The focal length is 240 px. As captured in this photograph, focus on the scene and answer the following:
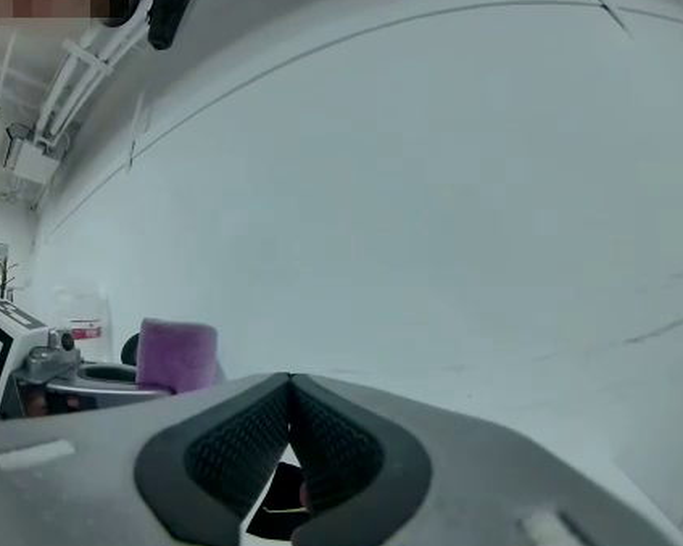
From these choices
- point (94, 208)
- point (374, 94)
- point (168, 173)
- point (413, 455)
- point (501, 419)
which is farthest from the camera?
point (94, 208)

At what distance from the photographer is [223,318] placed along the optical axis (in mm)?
717

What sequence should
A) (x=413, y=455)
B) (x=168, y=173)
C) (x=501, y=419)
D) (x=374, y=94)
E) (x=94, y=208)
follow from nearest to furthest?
(x=413, y=455) → (x=501, y=419) → (x=374, y=94) → (x=168, y=173) → (x=94, y=208)

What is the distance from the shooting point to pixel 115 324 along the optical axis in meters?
0.92

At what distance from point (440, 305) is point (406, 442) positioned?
1.742ft

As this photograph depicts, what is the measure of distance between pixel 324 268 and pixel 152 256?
2.656 ft

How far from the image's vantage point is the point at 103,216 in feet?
3.52

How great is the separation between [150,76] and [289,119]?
157.2cm

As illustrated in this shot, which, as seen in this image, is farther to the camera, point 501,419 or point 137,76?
point 137,76

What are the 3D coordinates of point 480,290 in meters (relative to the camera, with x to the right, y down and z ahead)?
(0.317, 0.042, 0.531)

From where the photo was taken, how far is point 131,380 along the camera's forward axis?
0.17 m

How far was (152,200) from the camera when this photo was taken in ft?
2.99

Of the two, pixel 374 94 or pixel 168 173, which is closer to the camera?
pixel 374 94

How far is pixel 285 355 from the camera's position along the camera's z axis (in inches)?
25.34

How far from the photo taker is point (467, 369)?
1.701 feet

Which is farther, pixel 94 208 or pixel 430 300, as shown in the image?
pixel 94 208

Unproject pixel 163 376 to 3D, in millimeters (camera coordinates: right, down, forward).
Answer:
(-141, 87, 158)

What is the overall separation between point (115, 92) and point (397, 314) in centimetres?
290.4

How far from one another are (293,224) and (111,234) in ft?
3.98

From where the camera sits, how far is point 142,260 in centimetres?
88.5

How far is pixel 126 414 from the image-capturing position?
0.05 meters

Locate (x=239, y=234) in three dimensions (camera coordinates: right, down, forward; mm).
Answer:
(-329, -125, 733)

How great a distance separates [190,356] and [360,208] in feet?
1.79
